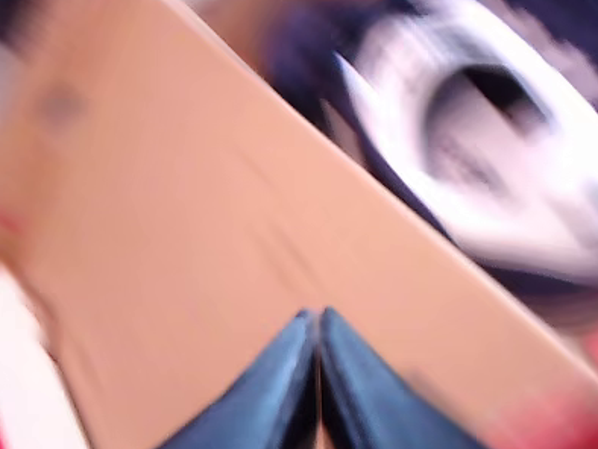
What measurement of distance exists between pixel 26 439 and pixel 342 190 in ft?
0.678

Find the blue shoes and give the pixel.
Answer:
[510,156]

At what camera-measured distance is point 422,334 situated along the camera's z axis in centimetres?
21.0

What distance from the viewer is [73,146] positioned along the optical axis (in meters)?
0.407

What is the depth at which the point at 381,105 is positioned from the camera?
278 mm

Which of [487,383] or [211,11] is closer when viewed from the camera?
[487,383]

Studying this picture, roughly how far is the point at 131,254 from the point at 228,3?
187 mm

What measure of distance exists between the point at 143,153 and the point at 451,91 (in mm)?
154

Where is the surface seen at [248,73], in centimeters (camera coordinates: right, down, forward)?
(-2.2, -6.5, 29.2)

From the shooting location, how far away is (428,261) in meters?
0.210

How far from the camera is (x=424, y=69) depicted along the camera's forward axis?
11.07 inches

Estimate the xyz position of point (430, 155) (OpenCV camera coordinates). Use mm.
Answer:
(55, -29, 286)

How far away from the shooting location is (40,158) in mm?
431

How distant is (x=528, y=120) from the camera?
11.12 inches

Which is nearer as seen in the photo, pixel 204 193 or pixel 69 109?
pixel 204 193

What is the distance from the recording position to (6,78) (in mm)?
574

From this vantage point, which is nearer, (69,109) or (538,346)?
(538,346)
